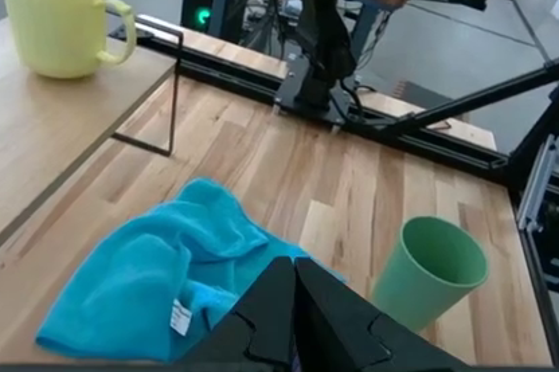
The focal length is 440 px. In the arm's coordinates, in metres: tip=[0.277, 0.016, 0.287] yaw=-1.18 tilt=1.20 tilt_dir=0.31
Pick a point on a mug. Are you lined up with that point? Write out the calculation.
Mug: pixel (440, 246)
Spot straight below the gripper: below the picture
Offset right in the picture ≈ 0.222 m
Offset up in the picture ≈ 0.236 m
Picture right, in the arm's axes = (cos(yaw), sin(yaw)) = (cos(-1.18), sin(-1.18)) = (0.381, -0.925)
Picture up, in the arm's axes = (-sin(yaw), cos(yaw)) = (0.925, 0.381)
Move = offset right * picture right + offset up * picture up = 0.222 * (0.381, -0.925) + 0.236 * (0.925, 0.381) = (0.303, -0.115) m
Goal = tip + move = (0.277, 0.016) + (0.303, -0.115) = (0.580, -0.099) m
Distance to move = sqrt(0.303^2 + (-0.115)^2) = 0.324 m
Lined up (within 0.02 m)? 0.324 >= 0.02, so no
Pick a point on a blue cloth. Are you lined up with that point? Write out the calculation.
Blue cloth: pixel (190, 253)
Spot straight below the gripper: below the picture
Offset right in the picture ≈ -0.029 m
Offset up in the picture ≈ 0.211 m
Picture right, in the arm's axes = (cos(yaw), sin(yaw)) = (cos(-1.18), sin(-1.18)) = (0.381, -0.925)
Picture up, in the arm's axes = (-sin(yaw), cos(yaw)) = (0.925, 0.381)
Move = offset right * picture right + offset up * picture up = -0.029 * (0.381, -0.925) + 0.211 * (0.925, 0.381) = (0.184, 0.107) m
Goal = tip + move = (0.277, 0.016) + (0.184, 0.107) = (0.461, 0.123) m
Distance to move = sqrt(0.184^2 + 0.107^2) = 0.213 m
Lined up (within 0.02 m)? 0.213 >= 0.02, so no
